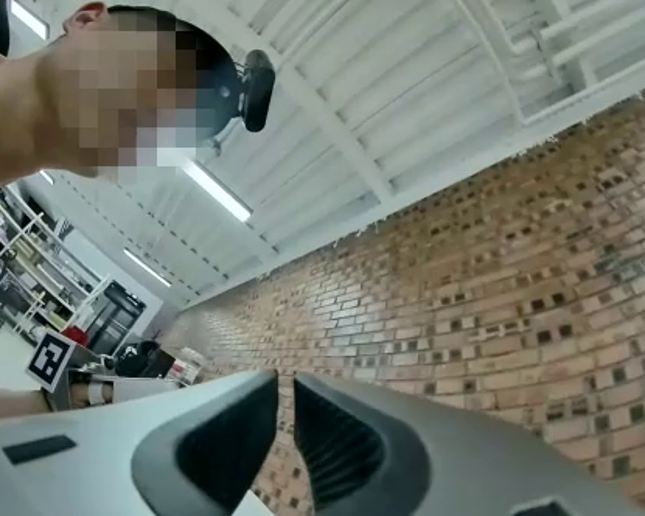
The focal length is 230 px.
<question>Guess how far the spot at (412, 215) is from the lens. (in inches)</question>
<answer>61.0 inches</answer>
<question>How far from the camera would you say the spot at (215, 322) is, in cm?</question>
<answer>282.3 centimeters</answer>
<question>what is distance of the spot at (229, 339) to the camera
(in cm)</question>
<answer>217.5 centimeters</answer>
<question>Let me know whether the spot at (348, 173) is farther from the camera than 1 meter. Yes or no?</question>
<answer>Yes</answer>
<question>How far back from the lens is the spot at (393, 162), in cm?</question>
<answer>190.9 centimeters</answer>
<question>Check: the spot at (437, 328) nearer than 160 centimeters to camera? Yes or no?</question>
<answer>Yes</answer>
